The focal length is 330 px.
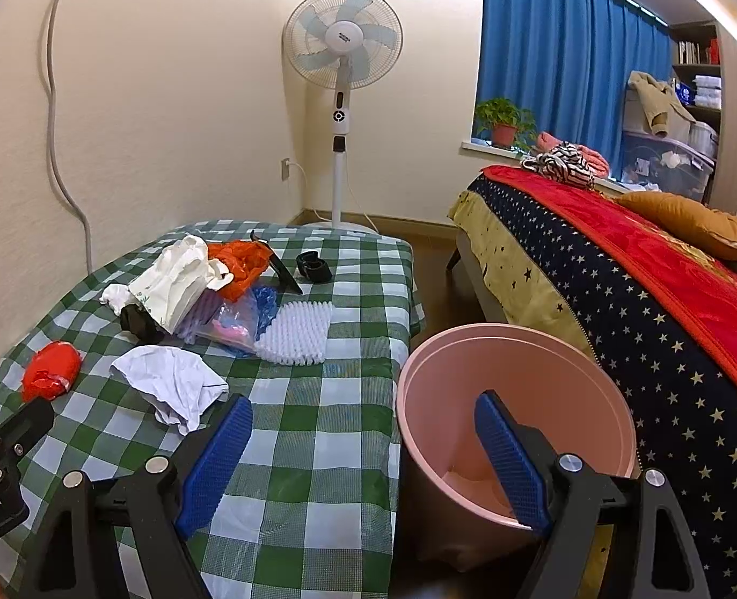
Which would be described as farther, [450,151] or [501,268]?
[450,151]

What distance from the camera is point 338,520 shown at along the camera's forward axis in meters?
0.163

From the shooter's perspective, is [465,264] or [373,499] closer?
[373,499]

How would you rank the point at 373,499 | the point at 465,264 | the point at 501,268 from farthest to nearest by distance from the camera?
the point at 465,264
the point at 501,268
the point at 373,499

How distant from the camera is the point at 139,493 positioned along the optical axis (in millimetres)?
52

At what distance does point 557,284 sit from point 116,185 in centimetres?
72.6

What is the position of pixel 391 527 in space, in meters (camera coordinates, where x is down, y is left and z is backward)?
(0.143, -0.015, -0.172)

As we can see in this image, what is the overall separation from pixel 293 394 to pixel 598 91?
266.0cm

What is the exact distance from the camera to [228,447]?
0.087 meters

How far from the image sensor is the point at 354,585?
127mm

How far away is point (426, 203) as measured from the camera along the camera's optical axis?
158.2cm

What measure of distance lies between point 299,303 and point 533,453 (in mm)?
309

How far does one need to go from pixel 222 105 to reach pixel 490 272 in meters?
0.795

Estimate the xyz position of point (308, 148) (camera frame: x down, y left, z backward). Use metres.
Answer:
(-0.737, 0.288, -1.470)

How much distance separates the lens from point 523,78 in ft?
5.435

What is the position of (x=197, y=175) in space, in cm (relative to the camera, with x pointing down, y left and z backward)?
(-29.6, 40.1, -66.6)

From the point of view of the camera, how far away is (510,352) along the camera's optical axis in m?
0.375

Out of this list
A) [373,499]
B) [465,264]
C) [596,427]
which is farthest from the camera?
[465,264]

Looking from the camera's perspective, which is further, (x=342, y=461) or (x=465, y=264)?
(x=465, y=264)

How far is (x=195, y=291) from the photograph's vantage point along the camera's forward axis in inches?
10.69

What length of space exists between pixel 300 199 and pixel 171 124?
3.427 ft

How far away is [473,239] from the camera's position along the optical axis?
0.942 metres

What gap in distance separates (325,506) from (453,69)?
64.69 inches
